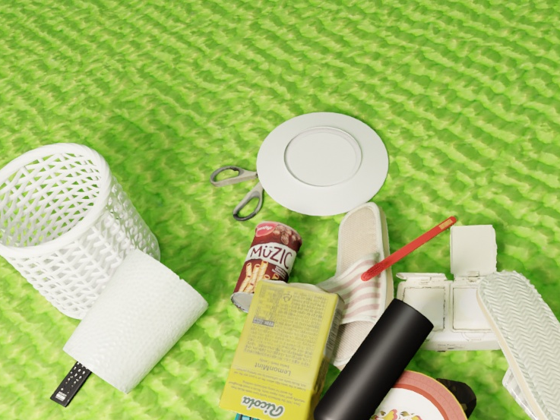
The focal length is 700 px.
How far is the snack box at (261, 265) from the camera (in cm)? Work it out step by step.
Opposite edges: (278, 222), (246, 312)
Actual span ≈ 13.6 cm
Span in the image = √((278 − 246)² + (312 − 222)²) = 96 px
Depth = focal length × actual span / span in the image = 700 × 13.6 / 96 = 99.2 cm
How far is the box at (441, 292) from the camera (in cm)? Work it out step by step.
Opposite edges: (455, 225), (454, 350)
Actual span ≈ 16.6 cm
Span in the image = √((455 − 454)² + (350 − 225)²) = 125 px
Depth = focal length × actual span / span in the image = 700 × 16.6 / 125 = 93.0 cm
